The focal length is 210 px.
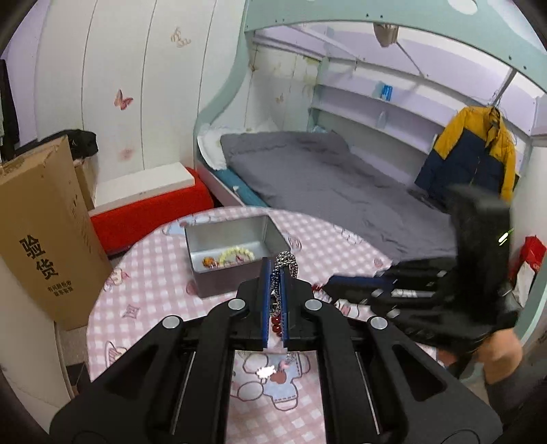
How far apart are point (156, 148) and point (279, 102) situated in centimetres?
104.9

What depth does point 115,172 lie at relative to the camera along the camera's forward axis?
1.072 meters

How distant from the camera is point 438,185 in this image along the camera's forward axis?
1.037m

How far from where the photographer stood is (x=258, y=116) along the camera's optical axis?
62.45 inches

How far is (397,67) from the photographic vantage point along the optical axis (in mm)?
1163

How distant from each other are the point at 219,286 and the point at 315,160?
119.4cm

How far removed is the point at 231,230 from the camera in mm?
350

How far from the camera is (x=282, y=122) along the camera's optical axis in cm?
176.1

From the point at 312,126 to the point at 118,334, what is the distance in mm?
2163

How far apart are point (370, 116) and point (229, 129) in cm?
112.1

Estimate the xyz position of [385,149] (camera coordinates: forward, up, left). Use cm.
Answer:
(148.9, 48.8, -88.8)

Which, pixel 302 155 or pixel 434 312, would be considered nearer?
pixel 434 312

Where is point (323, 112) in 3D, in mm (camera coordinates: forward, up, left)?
(1881, 963, -476)

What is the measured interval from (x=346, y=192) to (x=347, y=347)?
41.93 inches

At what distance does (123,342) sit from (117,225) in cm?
98.8

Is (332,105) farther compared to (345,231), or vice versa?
(332,105)

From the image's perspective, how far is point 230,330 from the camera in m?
0.067

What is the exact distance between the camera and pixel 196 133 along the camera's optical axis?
131.1cm

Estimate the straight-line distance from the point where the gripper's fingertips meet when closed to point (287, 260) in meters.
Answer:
0.039

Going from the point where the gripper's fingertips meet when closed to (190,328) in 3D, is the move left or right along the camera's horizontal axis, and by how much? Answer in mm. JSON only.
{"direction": "left", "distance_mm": 33}

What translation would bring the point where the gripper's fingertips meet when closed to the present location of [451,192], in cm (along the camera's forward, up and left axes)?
(0.4, 5.0, -15.1)

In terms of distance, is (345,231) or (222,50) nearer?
(345,231)

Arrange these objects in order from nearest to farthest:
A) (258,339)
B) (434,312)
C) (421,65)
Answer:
(258,339) → (434,312) → (421,65)

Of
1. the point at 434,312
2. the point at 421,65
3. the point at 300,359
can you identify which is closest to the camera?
the point at 434,312

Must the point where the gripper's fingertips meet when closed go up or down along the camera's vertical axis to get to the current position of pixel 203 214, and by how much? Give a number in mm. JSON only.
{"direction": "up", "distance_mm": 25}

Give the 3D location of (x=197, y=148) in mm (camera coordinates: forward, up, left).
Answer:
(1339, 422, 530)

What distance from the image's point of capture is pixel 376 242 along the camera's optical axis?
2.592 feet
